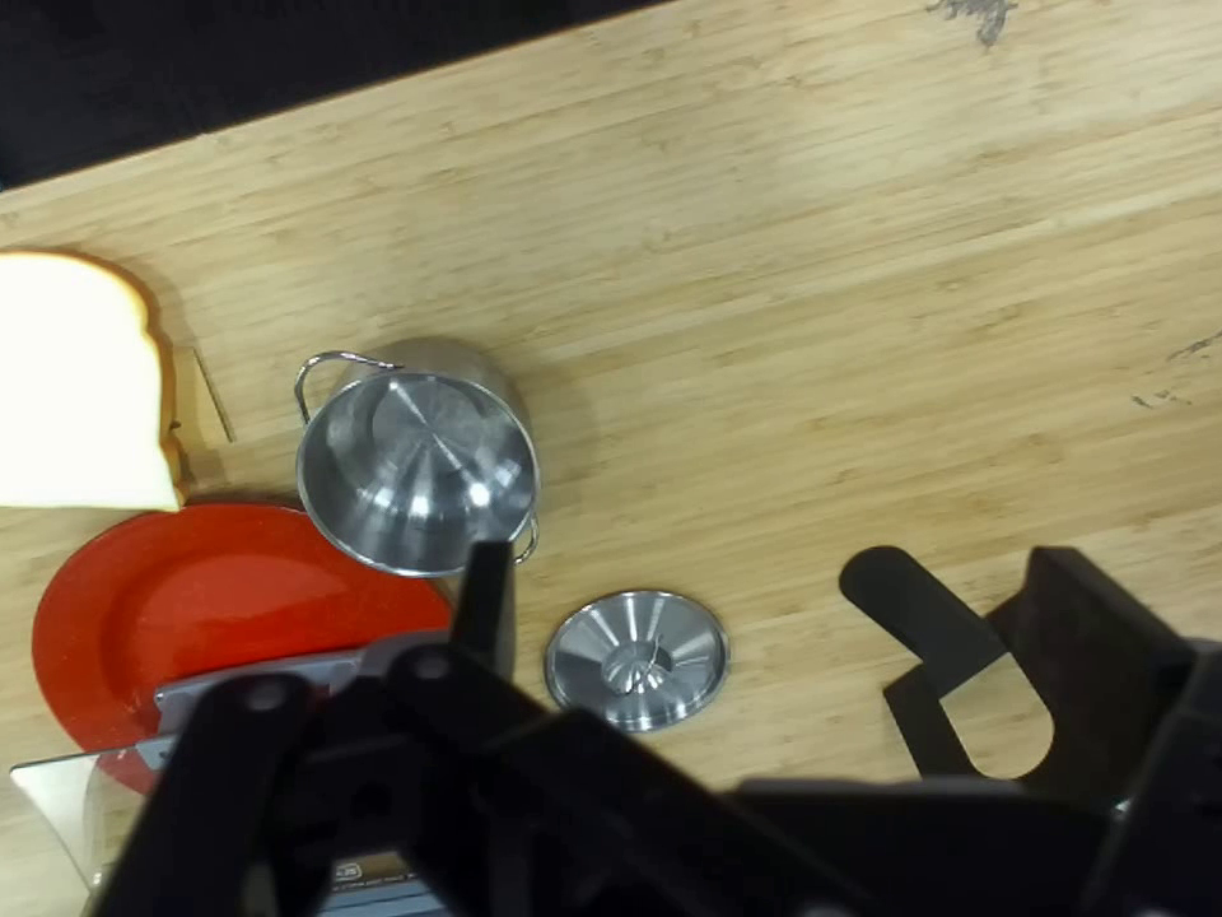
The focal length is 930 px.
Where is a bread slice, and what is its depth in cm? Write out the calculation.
Location: (55, 381)
Edges: (42, 249), (72, 509)
Size in pixels = sqrt((72 - 42)**2 + (509 - 249)**2) = 262 px
Physical size ~ 13.9 cm
Distance from the camera = focal length * physical size / size in pixels = 930 * 13.9 / 262 = 49.3 cm
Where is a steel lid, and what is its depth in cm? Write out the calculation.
Location: (638, 660)
Edges: (544, 661), (728, 661)
Size in pixels = 728 - 544 = 184 px
Physical size ~ 12.2 cm
Distance from the camera = focal length * physical size / size in pixels = 930 * 12.2 / 184 = 61.7 cm
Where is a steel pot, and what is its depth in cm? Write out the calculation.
Location: (418, 479)
Edges: (397, 342), (433, 576)
Size in pixels = sqrt((433 - 397)**2 + (576 - 342)**2) = 237 px
Physical size ~ 12.7 cm
Distance from the camera = focal length * physical size / size in pixels = 930 * 12.7 / 237 = 49.8 cm
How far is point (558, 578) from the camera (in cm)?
58.7
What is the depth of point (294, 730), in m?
0.102
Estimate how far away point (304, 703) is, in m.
0.107
